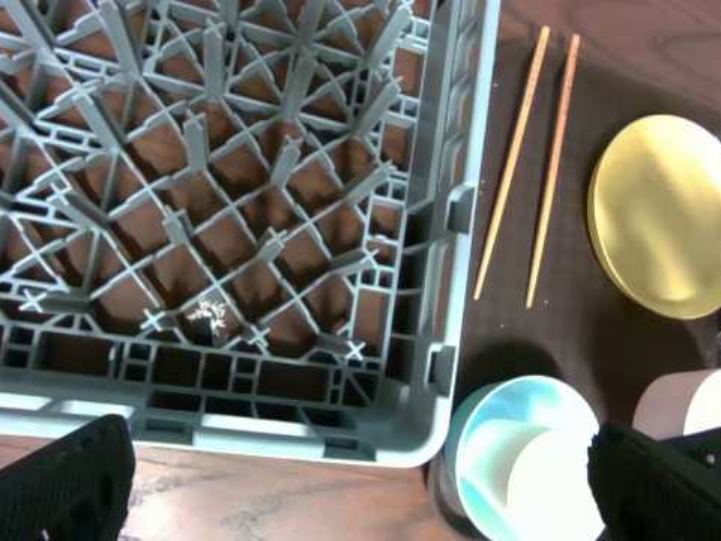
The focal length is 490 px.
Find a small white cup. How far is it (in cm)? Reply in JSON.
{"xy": [556, 481], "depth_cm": 29.5}
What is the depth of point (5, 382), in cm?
26.0
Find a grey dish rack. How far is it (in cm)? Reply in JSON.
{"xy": [179, 151], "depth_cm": 33.6}
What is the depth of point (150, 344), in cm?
31.0
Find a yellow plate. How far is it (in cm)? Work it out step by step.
Position in the image: (672, 211)
Opposite edges: (670, 116), (670, 317)
Size in the image = 317 − 116 = 201 px
Actual size ≈ 18.4 cm
Distance = focal length × actual size / size in the image = 490 × 18.4 / 201 = 44.9 cm
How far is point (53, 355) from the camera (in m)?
0.30
